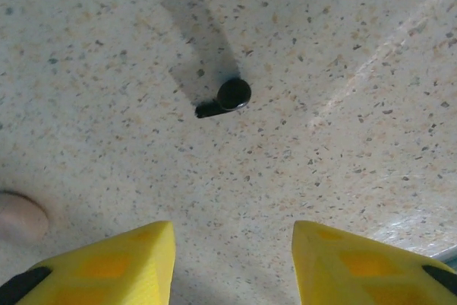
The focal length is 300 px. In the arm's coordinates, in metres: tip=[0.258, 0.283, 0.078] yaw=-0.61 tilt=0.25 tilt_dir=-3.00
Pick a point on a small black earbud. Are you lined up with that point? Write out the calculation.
Small black earbud: at (233, 96)
Spot straight below the gripper: (256, 116)
Gap right in the picture ≈ -0.010 m
Gap up in the picture ≈ 0.016 m
Picture right, in the arm's axes = (cos(yaw), sin(yaw)) = (cos(-0.61), sin(-0.61)) = (0.820, -0.573)
Picture up, in the arm's axes = (-sin(yaw), cos(yaw)) = (0.573, 0.820)
Move = gap right · picture right + gap up · picture up = -0.010 · (0.820, -0.573) + 0.016 · (0.573, 0.820) = (0.001, 0.019) m
Target = tip + move = (0.258, 0.283) + (0.001, 0.019) = (0.259, 0.302) m
Distance to move = √(0.001² + 0.019²) = 0.019 m
Lined up (within 0.02 m)? 0.019 < 0.02, so yes
